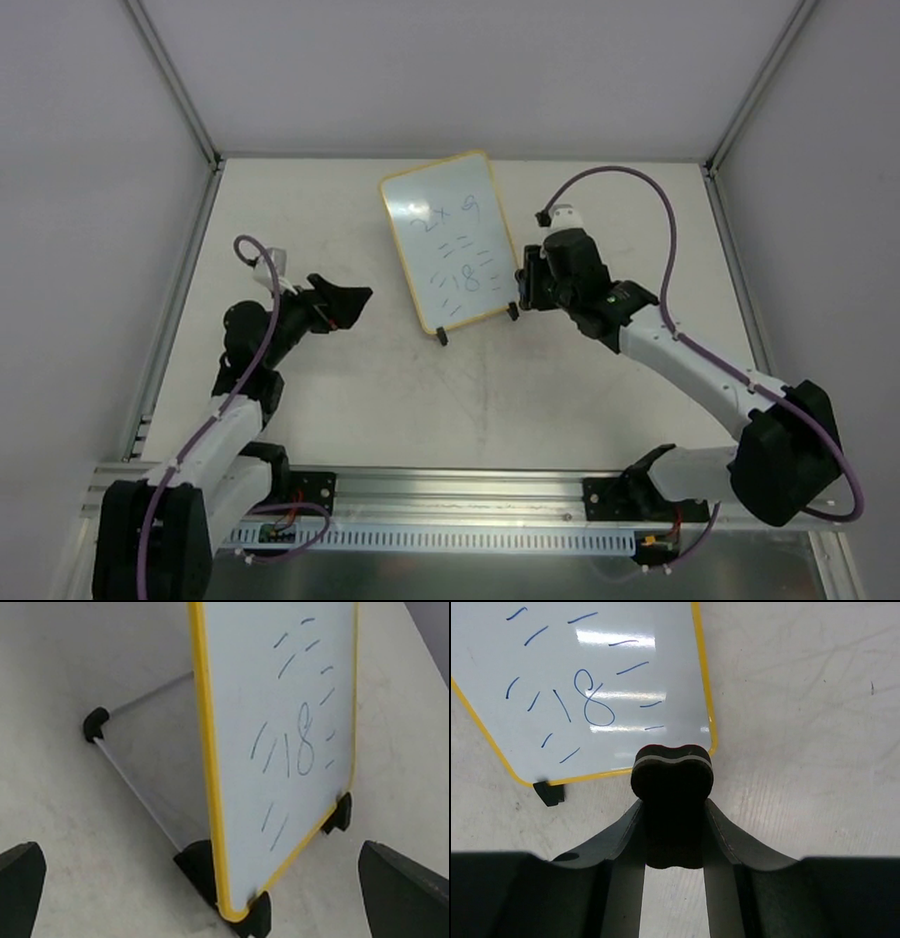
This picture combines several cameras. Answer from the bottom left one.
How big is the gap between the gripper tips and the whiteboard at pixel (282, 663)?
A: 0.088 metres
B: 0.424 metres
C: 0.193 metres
C
